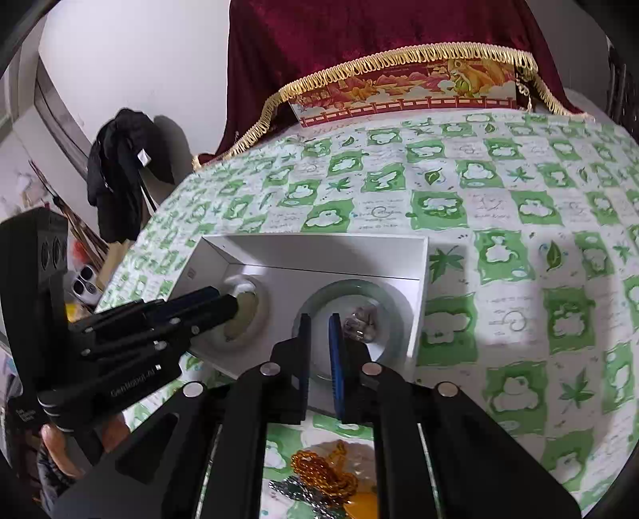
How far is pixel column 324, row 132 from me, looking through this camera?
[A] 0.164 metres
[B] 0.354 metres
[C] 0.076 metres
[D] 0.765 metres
B
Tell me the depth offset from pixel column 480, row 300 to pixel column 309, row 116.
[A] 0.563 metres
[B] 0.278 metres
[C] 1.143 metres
B
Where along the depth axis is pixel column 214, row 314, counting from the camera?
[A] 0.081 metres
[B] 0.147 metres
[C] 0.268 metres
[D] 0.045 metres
B
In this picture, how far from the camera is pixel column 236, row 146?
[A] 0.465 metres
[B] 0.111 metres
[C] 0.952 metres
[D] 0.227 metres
A
